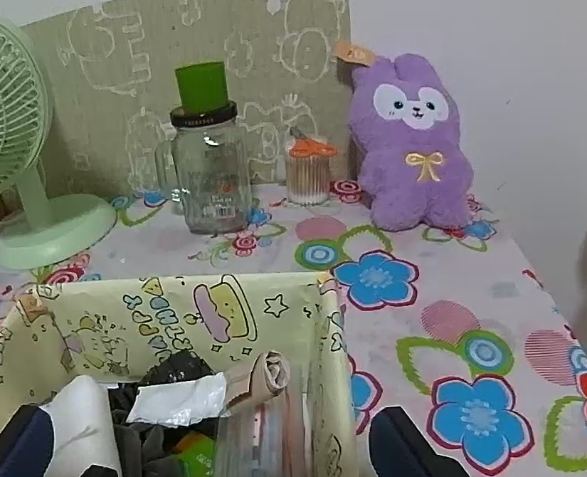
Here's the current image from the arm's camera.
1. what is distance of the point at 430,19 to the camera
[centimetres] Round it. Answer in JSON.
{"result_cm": 51}
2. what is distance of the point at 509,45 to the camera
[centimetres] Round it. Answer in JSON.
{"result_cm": 52}
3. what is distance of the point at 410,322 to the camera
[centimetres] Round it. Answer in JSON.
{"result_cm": 36}
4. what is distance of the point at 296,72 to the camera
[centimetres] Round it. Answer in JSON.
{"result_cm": 55}
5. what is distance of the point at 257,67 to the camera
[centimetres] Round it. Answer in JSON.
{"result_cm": 54}
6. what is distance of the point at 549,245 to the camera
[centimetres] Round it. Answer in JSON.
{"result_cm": 68}
